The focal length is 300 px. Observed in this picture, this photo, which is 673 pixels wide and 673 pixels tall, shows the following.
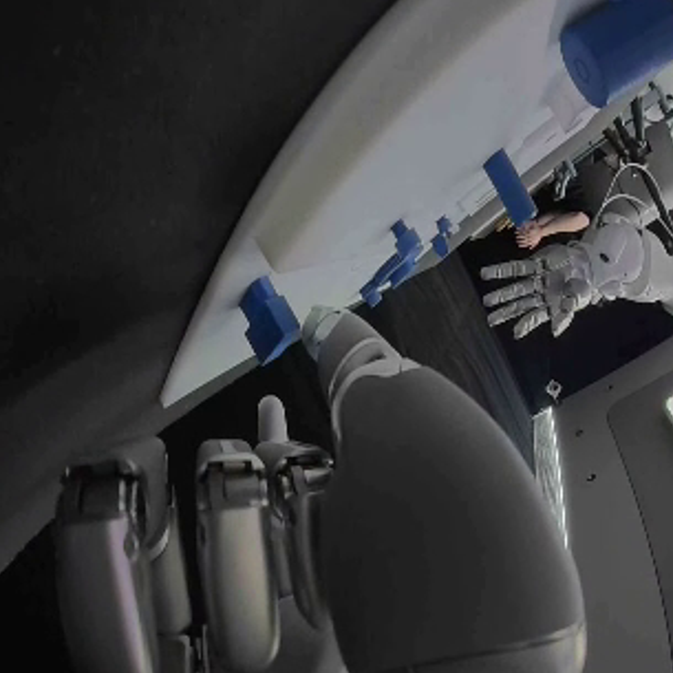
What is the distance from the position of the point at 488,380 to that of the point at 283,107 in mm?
2338

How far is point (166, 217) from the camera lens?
74mm

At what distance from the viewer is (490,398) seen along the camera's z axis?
196.8 centimetres

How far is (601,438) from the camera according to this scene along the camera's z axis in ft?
6.254

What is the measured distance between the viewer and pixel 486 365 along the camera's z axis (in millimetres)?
2187

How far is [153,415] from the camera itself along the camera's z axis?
0.566 feet

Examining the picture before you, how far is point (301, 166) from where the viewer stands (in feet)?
0.276

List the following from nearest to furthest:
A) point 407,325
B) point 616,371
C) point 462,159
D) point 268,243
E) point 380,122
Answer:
1. point 380,122
2. point 268,243
3. point 462,159
4. point 407,325
5. point 616,371

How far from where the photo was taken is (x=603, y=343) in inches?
92.98

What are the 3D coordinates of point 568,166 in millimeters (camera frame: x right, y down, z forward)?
(1126, -749, 1158)

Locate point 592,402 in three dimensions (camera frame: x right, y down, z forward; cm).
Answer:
(262.8, 41.5, 231.3)

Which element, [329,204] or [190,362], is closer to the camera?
[329,204]

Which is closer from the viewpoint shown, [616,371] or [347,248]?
[347,248]

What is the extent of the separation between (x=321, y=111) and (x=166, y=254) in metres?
0.056

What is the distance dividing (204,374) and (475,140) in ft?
0.578

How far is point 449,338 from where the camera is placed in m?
1.721

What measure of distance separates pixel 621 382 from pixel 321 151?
3.586 m

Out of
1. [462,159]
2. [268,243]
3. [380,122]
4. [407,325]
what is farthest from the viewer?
[407,325]

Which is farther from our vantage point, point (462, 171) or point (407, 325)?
point (407, 325)

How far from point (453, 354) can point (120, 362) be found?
177.2 cm

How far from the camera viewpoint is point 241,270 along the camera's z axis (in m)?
0.113

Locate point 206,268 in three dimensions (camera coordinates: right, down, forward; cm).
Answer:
(-4.9, -2.2, 10.7)

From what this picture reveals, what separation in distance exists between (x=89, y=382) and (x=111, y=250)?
0.057 meters
